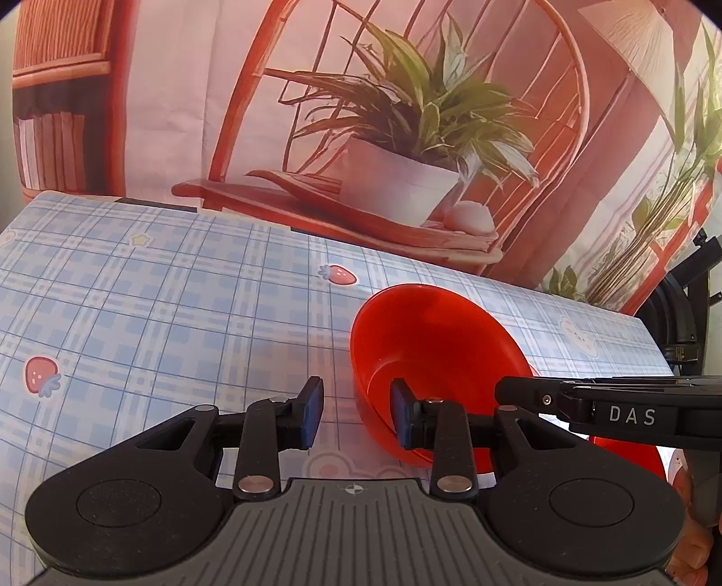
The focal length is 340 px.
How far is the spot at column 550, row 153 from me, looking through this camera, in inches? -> 12.8 inches
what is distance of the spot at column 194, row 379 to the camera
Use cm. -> 15.6 centimeters
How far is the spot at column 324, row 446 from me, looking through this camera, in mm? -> 156 millimeters
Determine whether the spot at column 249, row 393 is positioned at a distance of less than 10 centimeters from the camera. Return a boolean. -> false
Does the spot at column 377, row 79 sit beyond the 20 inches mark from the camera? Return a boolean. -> false
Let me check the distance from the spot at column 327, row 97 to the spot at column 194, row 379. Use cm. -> 26.1 centimeters
